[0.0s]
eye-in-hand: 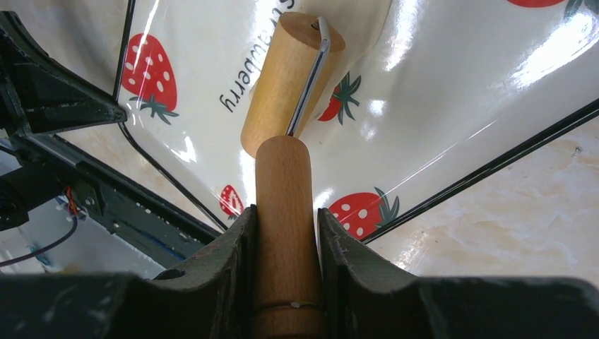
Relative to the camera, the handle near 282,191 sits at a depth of 134 millimetres.
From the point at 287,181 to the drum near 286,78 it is 62 millimetres.
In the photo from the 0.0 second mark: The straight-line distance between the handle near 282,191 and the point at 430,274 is 187 millimetres.
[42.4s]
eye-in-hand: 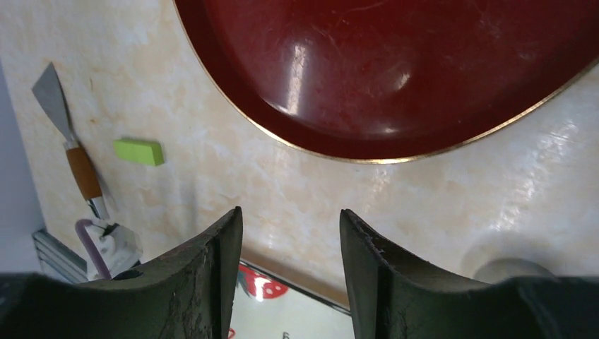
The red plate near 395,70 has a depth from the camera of 207 millimetres.
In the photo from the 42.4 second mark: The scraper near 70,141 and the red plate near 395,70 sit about 463 millimetres from each other.
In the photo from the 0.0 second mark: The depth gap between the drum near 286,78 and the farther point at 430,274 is 89 millimetres.
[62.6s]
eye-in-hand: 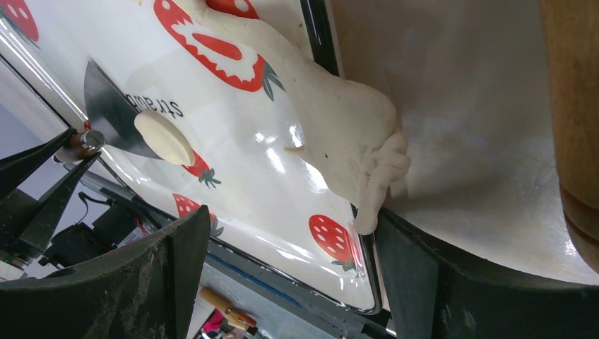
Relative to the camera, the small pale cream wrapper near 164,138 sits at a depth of 220 millimetres.
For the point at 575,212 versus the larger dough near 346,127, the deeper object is the larger dough near 346,127.
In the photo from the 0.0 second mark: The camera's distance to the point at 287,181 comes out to 138 millimetres.
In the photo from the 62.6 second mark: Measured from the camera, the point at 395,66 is 92 millimetres away.
